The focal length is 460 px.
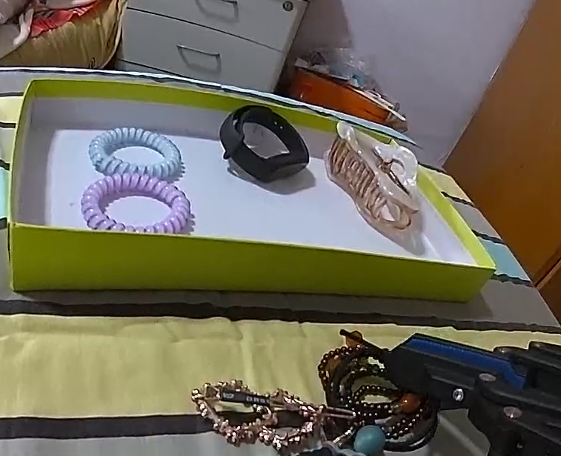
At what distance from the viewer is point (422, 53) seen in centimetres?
138.2

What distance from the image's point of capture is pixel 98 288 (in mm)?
175

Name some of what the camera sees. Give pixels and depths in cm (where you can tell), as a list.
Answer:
- blue coil tie (135, 151)
- black band (265, 144)
- dark beaded bracelet (373, 388)
- purple coil tie (137, 203)
- gold hair clip (254, 411): 16.0 cm
- white nightstand (217, 21): 96.7 cm

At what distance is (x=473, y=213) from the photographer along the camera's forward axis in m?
0.431

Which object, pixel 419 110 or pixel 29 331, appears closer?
pixel 29 331

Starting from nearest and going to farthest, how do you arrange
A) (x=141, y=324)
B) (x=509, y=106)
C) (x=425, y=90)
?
(x=141, y=324) → (x=509, y=106) → (x=425, y=90)

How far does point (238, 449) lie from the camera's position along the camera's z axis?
146mm

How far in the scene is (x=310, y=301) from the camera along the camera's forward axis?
224 millimetres

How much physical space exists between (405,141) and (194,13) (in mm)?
679

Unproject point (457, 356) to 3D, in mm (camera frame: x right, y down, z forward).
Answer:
(79, 50, 182)

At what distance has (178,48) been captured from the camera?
100.7 centimetres

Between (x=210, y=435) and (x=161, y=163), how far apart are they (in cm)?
15.5

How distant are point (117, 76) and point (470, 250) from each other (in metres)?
0.302

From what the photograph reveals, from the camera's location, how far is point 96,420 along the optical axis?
5.21 inches

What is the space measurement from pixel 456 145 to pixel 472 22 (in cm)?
43.6

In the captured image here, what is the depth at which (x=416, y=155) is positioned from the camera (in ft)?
1.583

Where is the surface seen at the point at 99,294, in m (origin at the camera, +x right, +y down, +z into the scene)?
(-0.073, 0.026, 0.174)

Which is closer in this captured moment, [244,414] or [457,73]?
[244,414]
